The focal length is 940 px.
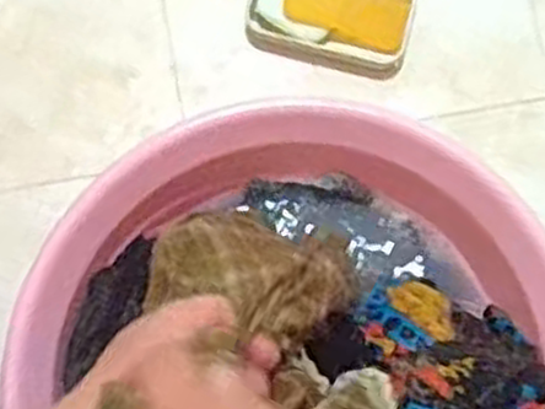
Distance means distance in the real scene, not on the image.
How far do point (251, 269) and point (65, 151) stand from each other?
0.291 metres

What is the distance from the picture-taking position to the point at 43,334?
59.5 cm

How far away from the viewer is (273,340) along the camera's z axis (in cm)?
48.8

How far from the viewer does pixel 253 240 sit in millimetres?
547

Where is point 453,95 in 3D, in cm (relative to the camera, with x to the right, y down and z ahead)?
(14.7, -8.8, 75.4)

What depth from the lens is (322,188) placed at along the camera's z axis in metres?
0.678

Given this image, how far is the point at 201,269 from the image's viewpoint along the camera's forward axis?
0.511 meters

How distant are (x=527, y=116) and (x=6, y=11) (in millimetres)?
435

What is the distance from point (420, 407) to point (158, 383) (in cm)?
24.4

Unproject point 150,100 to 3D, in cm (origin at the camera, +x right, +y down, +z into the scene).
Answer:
(-9.8, -8.4, 75.5)

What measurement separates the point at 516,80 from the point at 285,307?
355 mm

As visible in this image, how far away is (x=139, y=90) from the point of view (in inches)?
29.77

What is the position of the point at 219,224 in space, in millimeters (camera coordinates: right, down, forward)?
(-31, 11, 554)

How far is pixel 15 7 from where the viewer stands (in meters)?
0.776

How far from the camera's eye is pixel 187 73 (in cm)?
75.8

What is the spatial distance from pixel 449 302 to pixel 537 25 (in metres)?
0.268

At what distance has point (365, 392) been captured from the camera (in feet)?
1.504
